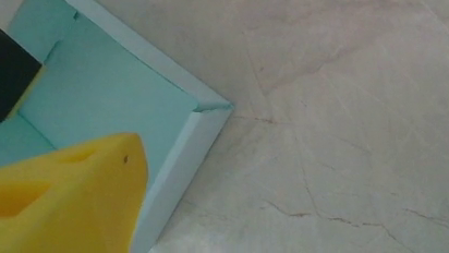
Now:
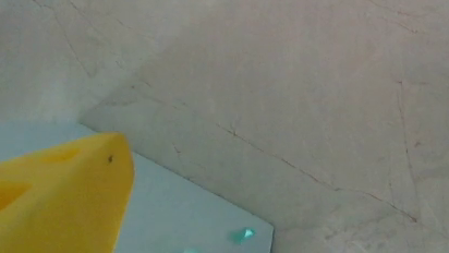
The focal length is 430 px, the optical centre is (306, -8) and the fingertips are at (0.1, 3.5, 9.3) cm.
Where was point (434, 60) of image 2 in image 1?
[260, 10]
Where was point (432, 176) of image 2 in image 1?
[275, 87]
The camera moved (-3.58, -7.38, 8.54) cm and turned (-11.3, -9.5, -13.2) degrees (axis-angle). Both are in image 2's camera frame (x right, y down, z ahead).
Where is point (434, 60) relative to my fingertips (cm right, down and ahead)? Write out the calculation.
Same point in image 1: (260, 10)
Lens distortion: small
Corrected for the turn = (260, 10) rotated by (11.3, 9.5, 13.2) degrees = (338, -78)
Shift in y = -78 - 60 = -138 px
Pixels from centre = -78 - (-8) = -70 px
Depth = (focal length * move down - pixels from centre * move ahead) / shift = (430 * (-7.38) - (-70) * 8.54) / (-138) = (-3173.4 - (-597.8)) / (-138) = -2575.6 / (-138) = 18.7 cm
Right of the camera = (x - centre x) * depth / focal length = (434 - 306) * 18.7 / 430 = 5.6 cm
Down from the camera = (y - centre y) * depth / focal length = (60 - (-8)) * 18.7 / 430 = 3.0 cm
From the fingertips = (right, down, depth) - fingertips = (5.6, 3.0, 18.7) - (0.1, 3.5, 9.3) = (5.5, -0.5, 9.4) cm
Between the fingers? no
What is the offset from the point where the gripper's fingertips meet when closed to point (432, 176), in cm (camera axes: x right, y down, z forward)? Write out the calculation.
Same point in image 1: (275, 87)
Lens distortion: small
Corrected for the turn = (275, 87) rotated by (11.3, 9.5, 13.2) degrees = (335, 0)
Shift in y = 0 - 176 = -176 px
Pixels from centre = 0 - (-8) = 8 px
Depth = (focal length * move down - pixels from centre * move ahead) / shift = (430 * (-7.38) - 8 * 8.54) / (-176) = (-3173.4 - 68.32) / (-176) = -3241.72 / (-176) = 18.4 cm
Right of the camera = (x - centre x) * depth / focal length = (432 - 306) * 18.4 / 430 = 5.4 cm
Down from the camera = (y - centre y) * depth / focal length = (176 - (-8)) * 18.4 / 430 = 7.9 cm
From the fingertips = (right, down, depth) - fingertips = (5.4, 7.9, 18.4) - (0.1, 3.5, 9.3) = (5.3, 4.4, 9.1) cm
Between the fingers? no
